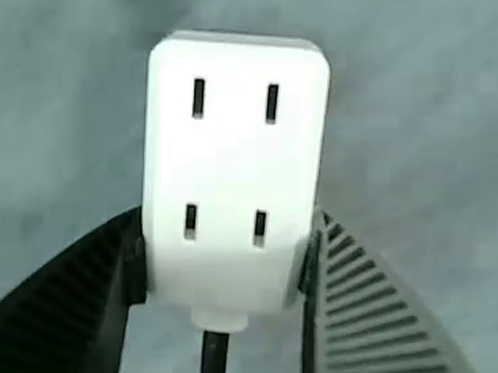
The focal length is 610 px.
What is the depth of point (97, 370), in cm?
9.1
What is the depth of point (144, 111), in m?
0.121
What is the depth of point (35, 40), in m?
0.110
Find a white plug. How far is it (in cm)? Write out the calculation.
Location: (238, 102)
Edge pixels: (144, 176), (313, 189)
Span in pixels = √((313 - 144)² + (189 - 176)²) = 169 px
Real span ≈ 3.1 cm
Distance from the camera = focal length × real span / span in pixels = 610 × 3.1 / 169 = 11.2 cm
